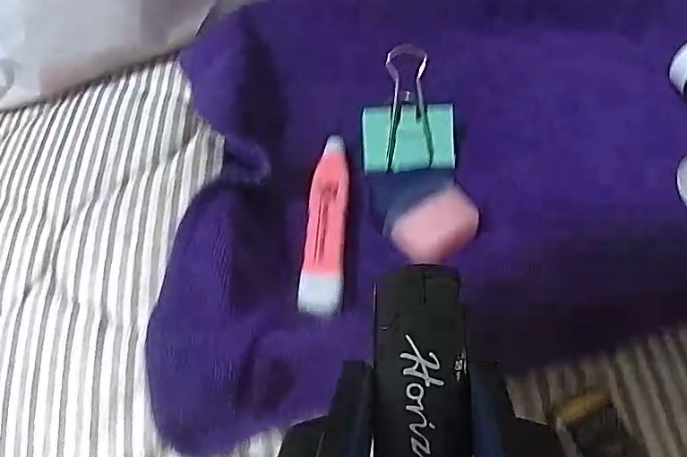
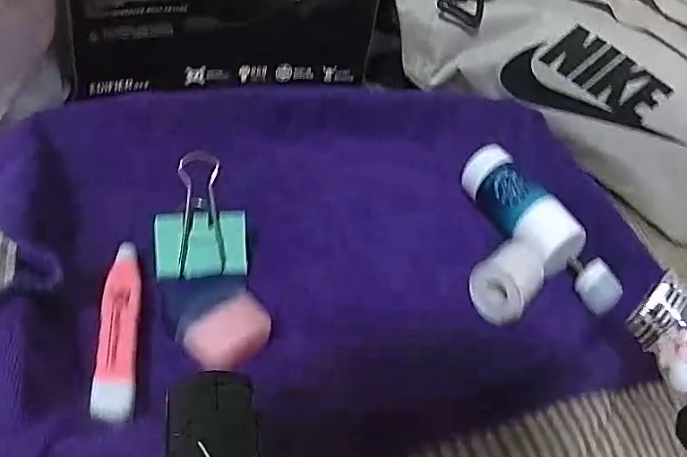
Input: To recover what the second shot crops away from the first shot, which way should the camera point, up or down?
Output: down
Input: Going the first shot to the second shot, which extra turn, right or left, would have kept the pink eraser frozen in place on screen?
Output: left
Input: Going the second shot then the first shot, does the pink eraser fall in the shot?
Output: no
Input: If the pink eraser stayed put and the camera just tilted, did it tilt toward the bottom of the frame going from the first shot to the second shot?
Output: no
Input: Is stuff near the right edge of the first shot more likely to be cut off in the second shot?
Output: no
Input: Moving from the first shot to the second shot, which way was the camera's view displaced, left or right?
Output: right
